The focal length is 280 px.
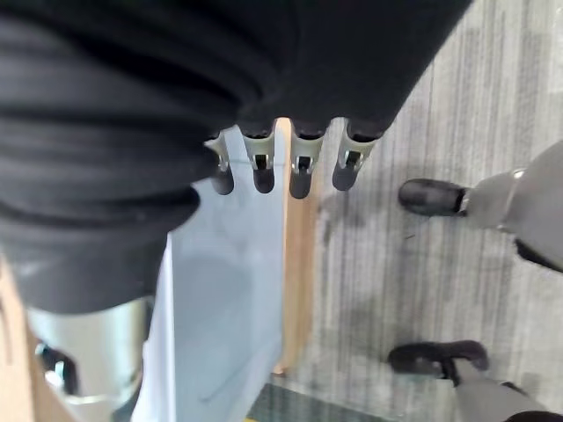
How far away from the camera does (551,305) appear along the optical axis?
20.24 inches

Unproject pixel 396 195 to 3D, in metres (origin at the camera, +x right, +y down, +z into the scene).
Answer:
(0.275, -0.063, 0.597)

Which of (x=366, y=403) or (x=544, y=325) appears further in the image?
(x=366, y=403)

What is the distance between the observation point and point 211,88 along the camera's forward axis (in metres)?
0.062

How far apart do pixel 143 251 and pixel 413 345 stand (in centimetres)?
67.0

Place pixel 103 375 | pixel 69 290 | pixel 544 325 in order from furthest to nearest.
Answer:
pixel 544 325 → pixel 103 375 → pixel 69 290

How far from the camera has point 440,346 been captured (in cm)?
57.3

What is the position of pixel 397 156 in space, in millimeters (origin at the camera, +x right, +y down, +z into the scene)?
(271, -143, 585)

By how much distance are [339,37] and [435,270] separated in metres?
0.633

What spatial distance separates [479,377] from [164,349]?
55.0 cm

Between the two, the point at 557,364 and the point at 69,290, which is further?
the point at 557,364

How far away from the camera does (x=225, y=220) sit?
1.026 feet

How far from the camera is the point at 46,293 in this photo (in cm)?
8.0

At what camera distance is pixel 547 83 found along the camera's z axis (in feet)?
1.538

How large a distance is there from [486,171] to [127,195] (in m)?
0.648

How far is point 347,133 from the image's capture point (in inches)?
5.25

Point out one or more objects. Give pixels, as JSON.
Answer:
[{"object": "box wall", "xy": [220, 299]}]

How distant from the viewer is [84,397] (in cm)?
10.8
